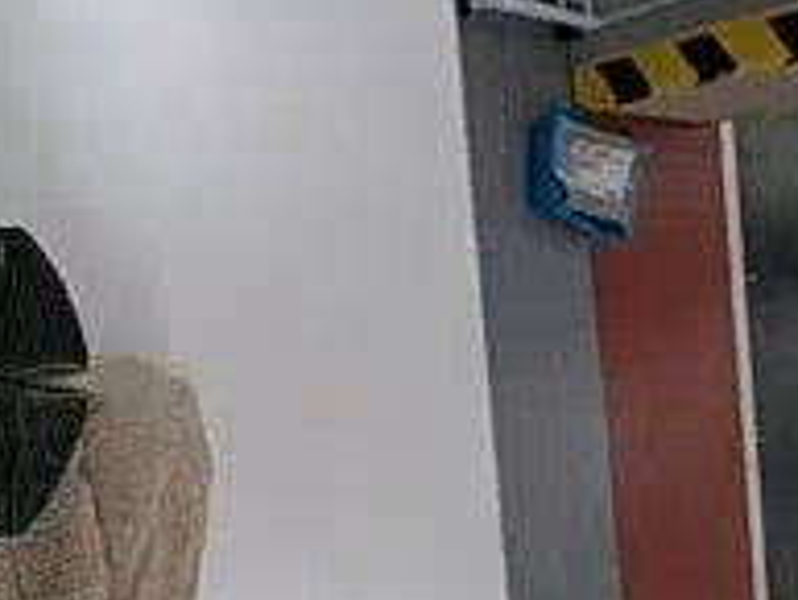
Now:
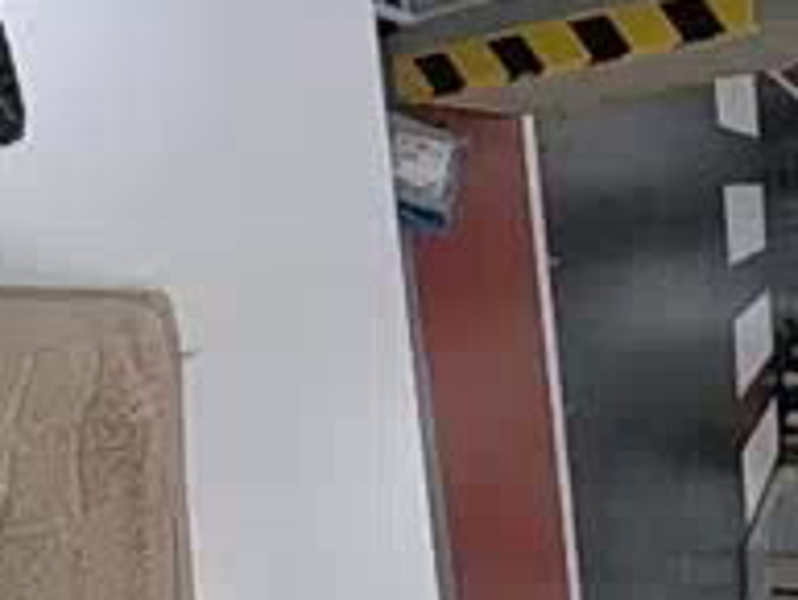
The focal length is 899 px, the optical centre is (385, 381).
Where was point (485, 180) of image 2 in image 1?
[675, 191]
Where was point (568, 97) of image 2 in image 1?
[771, 100]
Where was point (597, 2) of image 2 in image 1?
out of view
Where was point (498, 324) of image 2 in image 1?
[684, 344]
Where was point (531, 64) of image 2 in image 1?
[724, 65]
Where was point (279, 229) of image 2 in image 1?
[311, 219]
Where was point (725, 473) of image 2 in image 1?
out of view
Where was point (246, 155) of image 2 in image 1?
[271, 137]
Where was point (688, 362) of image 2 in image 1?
out of view
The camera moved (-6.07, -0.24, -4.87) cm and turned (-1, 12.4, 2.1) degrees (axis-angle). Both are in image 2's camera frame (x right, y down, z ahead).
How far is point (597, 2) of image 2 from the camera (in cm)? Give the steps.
Same point in image 1: out of view, so can't triangulate
Depth by eye: about 183.7 cm
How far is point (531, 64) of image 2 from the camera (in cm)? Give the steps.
Same point in image 1: (724, 65)
Lens distortion: small
Without the rotation = (724, 65) rotated by (1, -12.4, -2.1) degrees = (506, 56)
Parallax in x = 506 - 531 = -25 px
Pixels from centre = 506 - 385 = 121 px
Depth = (focal length * move right - pixels from centre * move ahead) / parallax = (899 * (-6.07) - 121 * (-4.87)) / (-25) = (-5456.93 - (-589.27)) / (-25) = -4867.66 / (-25) = 194.7 cm
